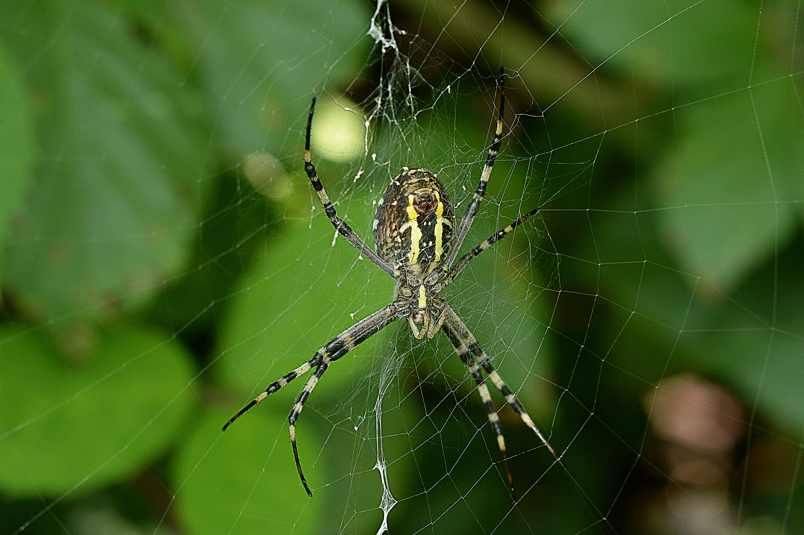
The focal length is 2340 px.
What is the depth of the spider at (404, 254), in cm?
25.0
